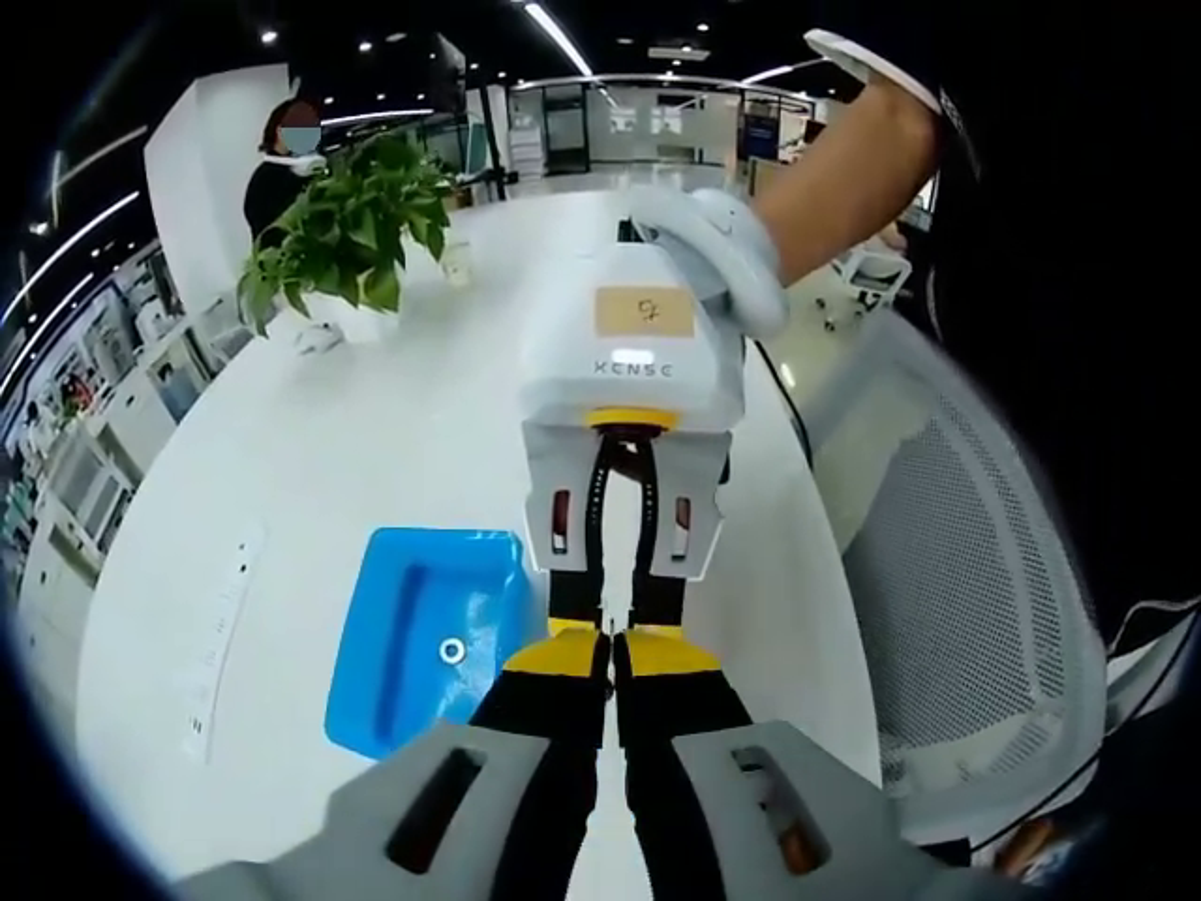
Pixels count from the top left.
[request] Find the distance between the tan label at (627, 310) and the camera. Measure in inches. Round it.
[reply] roughly 4 in
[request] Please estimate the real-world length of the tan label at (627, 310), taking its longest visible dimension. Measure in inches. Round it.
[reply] roughly 1 in
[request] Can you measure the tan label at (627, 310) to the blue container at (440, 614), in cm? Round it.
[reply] roughly 27 cm
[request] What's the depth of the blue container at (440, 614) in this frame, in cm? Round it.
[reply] roughly 26 cm
